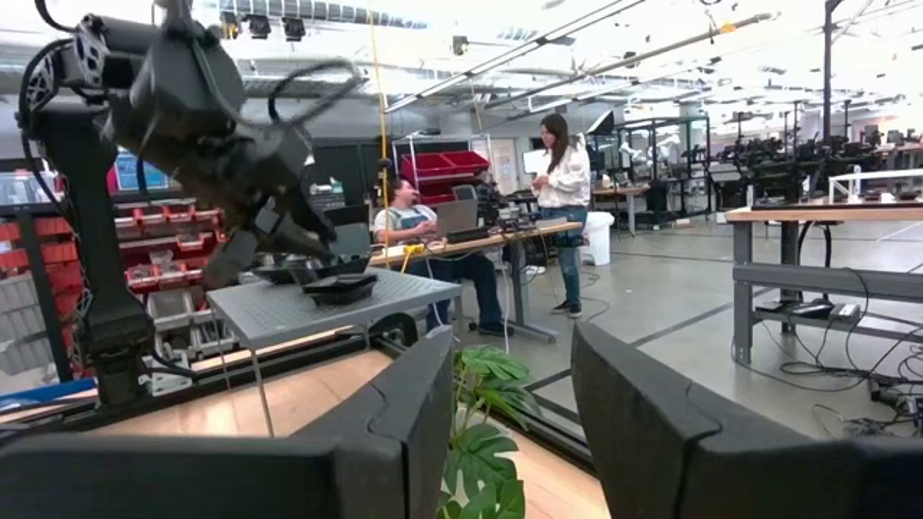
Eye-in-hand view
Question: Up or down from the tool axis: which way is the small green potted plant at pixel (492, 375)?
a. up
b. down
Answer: b

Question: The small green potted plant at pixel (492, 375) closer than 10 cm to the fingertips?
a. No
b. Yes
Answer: a

